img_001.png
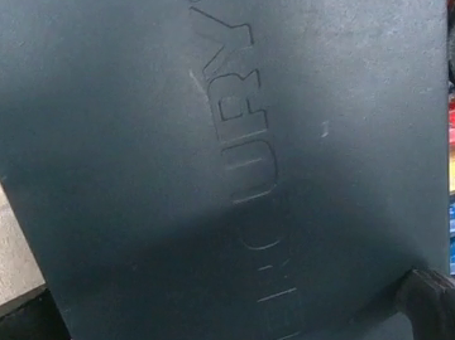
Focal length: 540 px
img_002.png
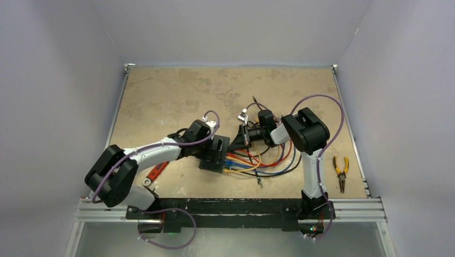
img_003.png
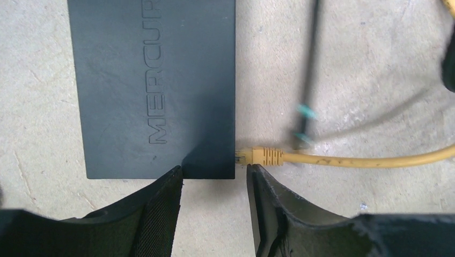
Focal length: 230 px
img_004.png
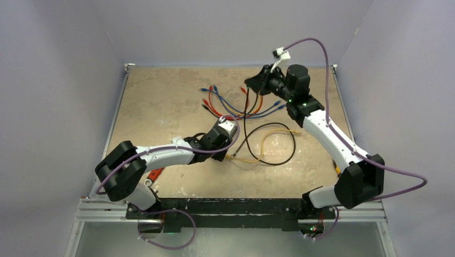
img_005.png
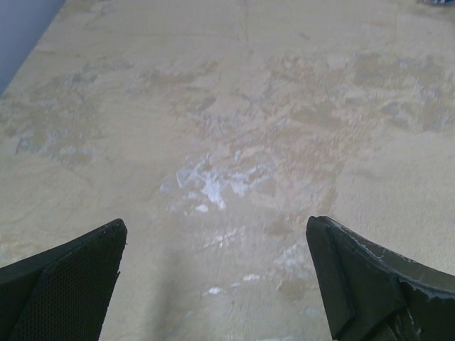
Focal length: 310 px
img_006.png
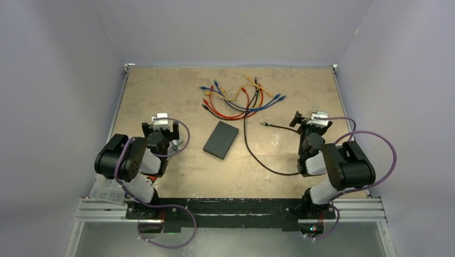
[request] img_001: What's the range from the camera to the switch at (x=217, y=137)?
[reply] ~114 mm
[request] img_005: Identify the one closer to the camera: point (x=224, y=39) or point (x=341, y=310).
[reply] Point (x=341, y=310)
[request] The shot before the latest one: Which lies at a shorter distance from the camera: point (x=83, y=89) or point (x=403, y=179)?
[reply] Point (x=403, y=179)
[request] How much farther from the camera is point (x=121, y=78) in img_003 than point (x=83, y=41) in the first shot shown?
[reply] 37 mm
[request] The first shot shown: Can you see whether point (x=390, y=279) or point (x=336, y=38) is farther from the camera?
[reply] Point (x=390, y=279)
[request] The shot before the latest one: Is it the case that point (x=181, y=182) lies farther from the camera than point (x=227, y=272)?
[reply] Yes
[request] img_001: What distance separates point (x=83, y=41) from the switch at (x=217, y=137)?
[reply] ~31 mm
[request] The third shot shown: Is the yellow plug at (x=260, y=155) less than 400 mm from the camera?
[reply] Yes
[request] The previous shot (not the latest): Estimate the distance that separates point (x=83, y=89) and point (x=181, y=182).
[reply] ~146 mm
